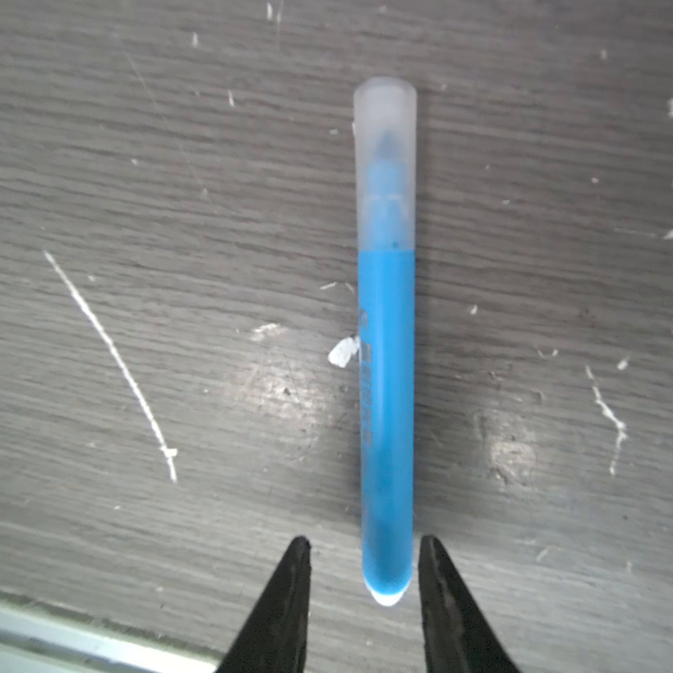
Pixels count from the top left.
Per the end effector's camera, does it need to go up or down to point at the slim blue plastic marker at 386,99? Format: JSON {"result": "up"}
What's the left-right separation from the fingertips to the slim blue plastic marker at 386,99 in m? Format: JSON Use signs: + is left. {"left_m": -0.002}
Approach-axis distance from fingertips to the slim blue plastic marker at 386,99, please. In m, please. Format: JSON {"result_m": 0.042}
